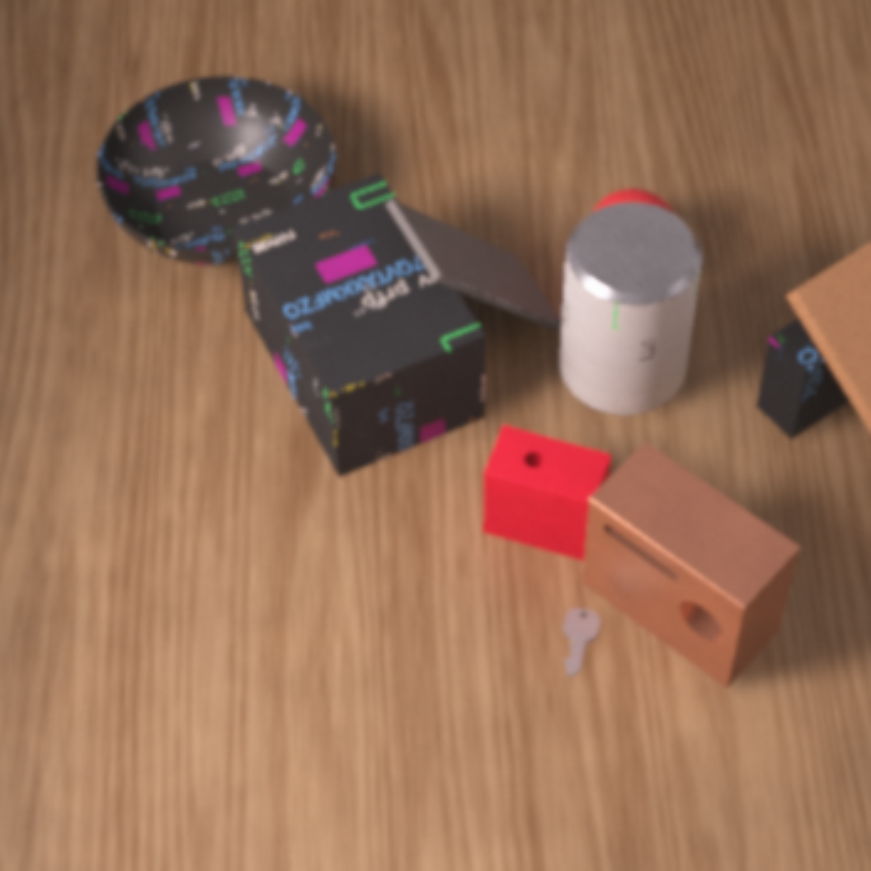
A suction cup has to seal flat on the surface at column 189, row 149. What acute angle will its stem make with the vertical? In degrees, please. 39
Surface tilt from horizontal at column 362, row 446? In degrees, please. 90
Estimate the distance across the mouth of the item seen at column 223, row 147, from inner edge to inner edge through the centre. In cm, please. 14.3
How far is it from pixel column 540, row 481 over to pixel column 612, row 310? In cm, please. 10.2
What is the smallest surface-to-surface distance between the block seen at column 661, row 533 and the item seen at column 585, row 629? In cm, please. 1.1
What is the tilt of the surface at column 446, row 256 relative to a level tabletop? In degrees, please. 48
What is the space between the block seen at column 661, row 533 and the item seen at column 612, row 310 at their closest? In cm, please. 7.6
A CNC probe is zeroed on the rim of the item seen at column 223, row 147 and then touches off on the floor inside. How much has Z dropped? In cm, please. 4.2
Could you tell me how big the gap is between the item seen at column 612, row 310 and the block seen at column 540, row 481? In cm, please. 6.5
